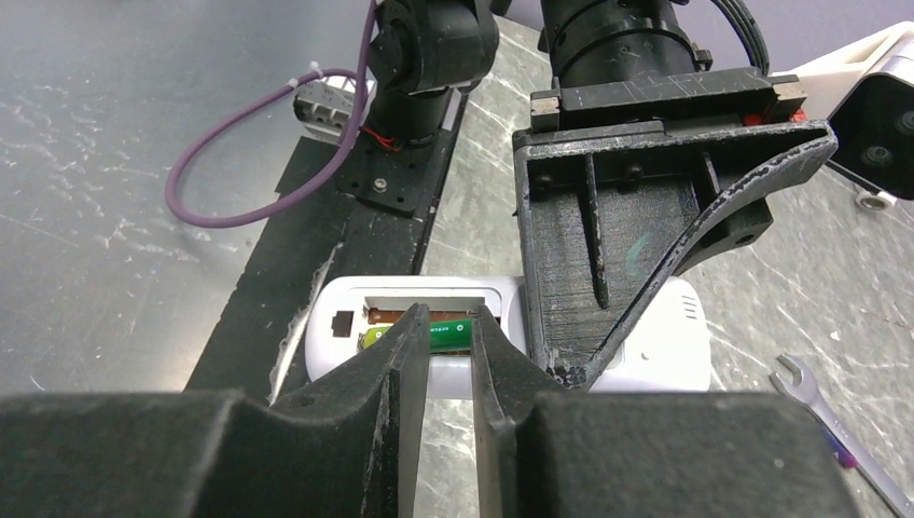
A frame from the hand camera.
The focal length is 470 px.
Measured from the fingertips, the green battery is 0.3 inches away.
